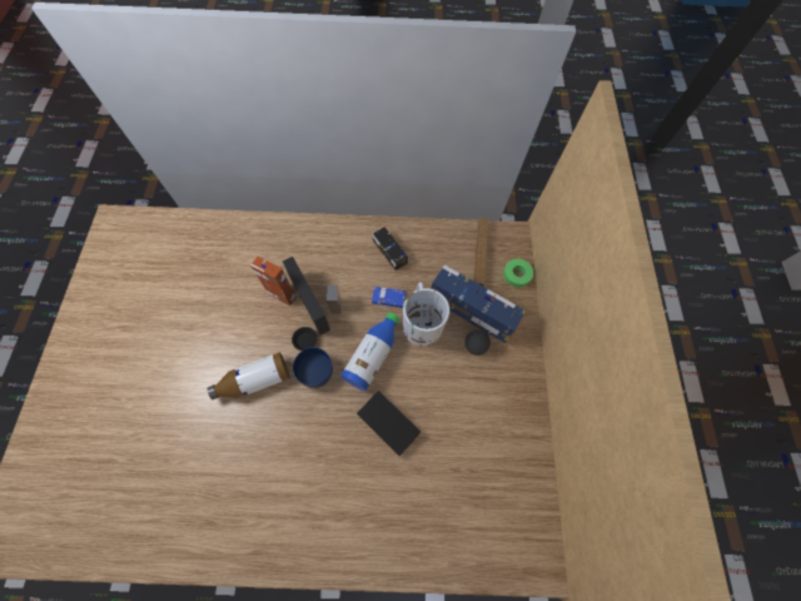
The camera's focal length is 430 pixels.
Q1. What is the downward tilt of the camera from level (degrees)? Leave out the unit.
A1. 66

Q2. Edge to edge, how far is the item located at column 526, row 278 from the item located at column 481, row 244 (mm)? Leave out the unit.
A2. 49

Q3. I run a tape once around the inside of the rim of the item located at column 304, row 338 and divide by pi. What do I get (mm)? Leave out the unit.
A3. 52

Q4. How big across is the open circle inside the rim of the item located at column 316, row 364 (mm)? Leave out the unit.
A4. 81

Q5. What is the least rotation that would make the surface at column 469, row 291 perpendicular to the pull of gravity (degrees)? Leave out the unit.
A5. 0

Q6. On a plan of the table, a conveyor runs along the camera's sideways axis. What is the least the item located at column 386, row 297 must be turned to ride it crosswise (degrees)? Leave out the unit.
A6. 84

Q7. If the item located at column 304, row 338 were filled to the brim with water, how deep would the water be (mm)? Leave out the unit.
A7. 12

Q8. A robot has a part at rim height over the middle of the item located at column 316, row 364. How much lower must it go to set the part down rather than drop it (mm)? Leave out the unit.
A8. 37

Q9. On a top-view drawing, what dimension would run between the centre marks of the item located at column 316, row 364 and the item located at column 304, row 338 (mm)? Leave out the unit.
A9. 76

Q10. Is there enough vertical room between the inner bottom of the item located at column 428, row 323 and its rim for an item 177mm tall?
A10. no

